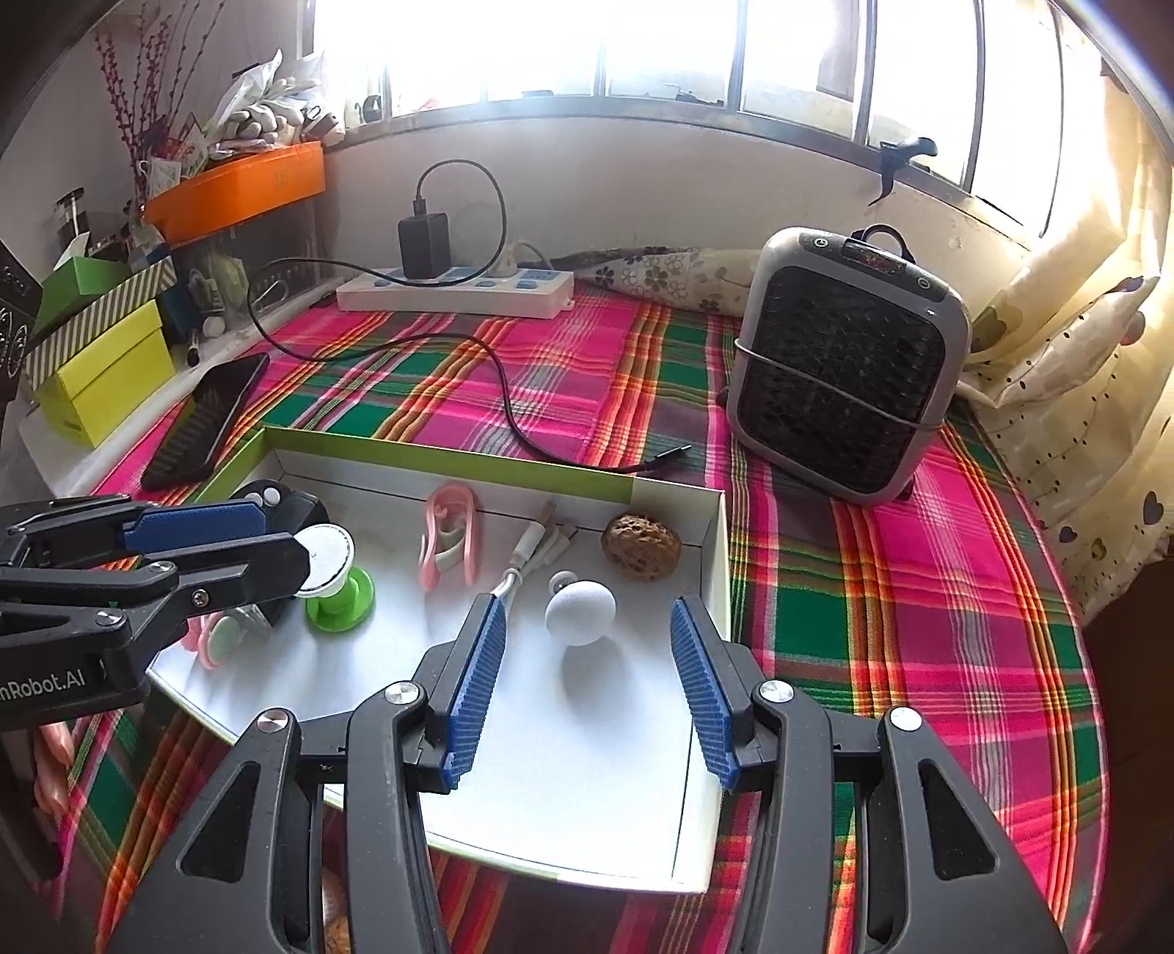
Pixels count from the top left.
To get the grey fan heater seen at <844, 368> to the position of the white egg-shaped knob seen at <582, 611>, move it in camera terms 12.4 cm left, 10.0 cm down and 3.1 cm back.
The grey fan heater is the target; the vertical direction the brown wrinkled walnut needs to travel in the image is up.
To reach the brown wrinkled walnut, the grey fan heater would have to move horizontally in the image, toward the left.
